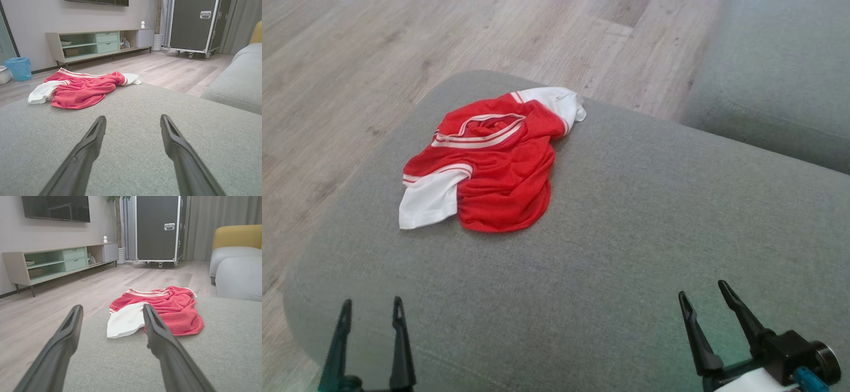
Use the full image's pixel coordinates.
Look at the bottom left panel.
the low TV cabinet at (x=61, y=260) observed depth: 6.4 feet
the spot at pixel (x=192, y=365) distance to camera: 0.2 feet
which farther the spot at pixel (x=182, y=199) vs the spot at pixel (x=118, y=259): The spot at pixel (x=118, y=259)
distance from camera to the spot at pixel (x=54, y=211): 6.5 feet
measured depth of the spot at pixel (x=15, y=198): 5.2 feet
